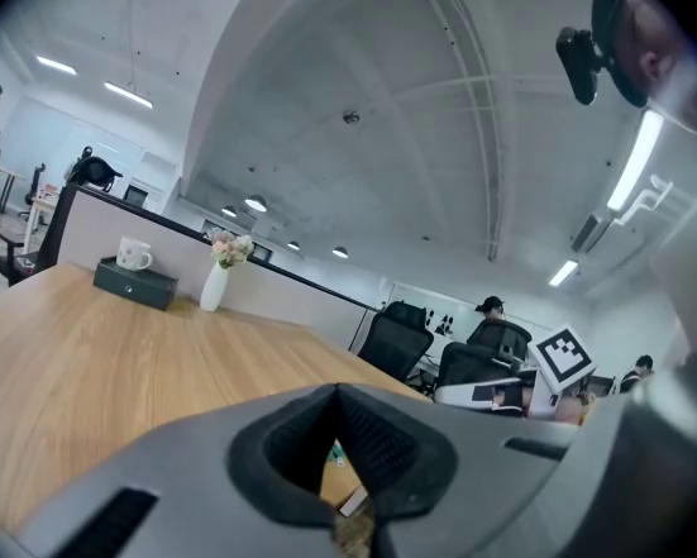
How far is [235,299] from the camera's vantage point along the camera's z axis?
2.470ft

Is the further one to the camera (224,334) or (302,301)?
(302,301)

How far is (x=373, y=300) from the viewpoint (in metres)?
5.76

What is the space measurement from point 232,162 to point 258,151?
3.383 ft

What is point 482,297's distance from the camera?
435.7cm

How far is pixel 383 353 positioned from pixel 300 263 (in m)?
5.62

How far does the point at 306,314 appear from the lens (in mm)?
1091

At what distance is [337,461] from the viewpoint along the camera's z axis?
22.3 cm

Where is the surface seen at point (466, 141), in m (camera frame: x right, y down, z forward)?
(1.645, -1.907, 2.111)

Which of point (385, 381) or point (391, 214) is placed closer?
point (385, 381)

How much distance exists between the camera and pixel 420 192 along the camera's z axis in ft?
11.58

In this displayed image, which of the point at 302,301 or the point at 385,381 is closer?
the point at 385,381

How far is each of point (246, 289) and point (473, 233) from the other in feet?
15.44

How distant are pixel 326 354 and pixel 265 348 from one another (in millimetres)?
283

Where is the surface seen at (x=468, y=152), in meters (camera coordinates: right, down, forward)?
(1.758, -1.835, 2.262)

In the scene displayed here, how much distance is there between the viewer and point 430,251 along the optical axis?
5042 mm

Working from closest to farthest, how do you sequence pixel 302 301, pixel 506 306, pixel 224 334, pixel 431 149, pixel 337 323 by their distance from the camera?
pixel 224 334 < pixel 302 301 < pixel 337 323 < pixel 431 149 < pixel 506 306

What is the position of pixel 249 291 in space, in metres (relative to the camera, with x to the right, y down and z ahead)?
(-0.447, 0.055, 0.795)

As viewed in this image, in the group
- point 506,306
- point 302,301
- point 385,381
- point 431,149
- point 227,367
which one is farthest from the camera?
point 506,306

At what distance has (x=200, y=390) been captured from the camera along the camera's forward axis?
24.2cm

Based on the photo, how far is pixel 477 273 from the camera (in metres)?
4.46

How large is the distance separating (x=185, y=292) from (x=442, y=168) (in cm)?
361.4

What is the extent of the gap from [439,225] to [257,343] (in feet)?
15.29
